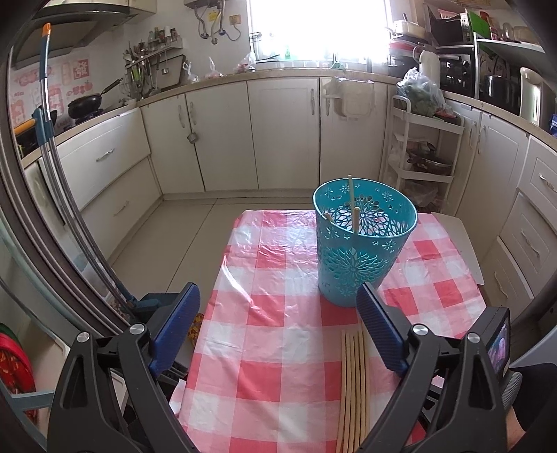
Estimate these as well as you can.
1. Need the closer of the surface at (367, 237) and the surface at (306, 287) to the camera.
The surface at (367, 237)
2. Need to know the nearer one: the surface at (317, 169) or the surface at (266, 223).
The surface at (266, 223)
3. Please report the distance between the lens and the surface at (254, 212). [inches]
20.1 inches
4. Estimate the distance between the camera and the surface at (109, 321). [inches]
11.8 inches
